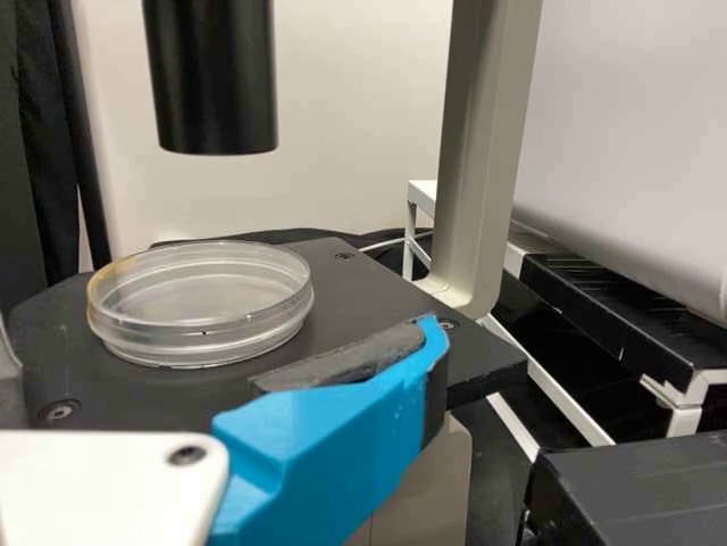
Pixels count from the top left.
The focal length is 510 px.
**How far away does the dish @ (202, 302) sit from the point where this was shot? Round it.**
Depth: 25 centimetres.

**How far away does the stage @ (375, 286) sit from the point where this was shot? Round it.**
Depth: 28 centimetres.

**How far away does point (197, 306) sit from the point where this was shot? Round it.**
Depth: 24 centimetres.

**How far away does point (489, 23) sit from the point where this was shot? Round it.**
Depth: 25 centimetres.

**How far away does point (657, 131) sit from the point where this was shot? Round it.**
Depth: 31 centimetres.

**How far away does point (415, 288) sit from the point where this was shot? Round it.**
Depth: 28 centimetres.

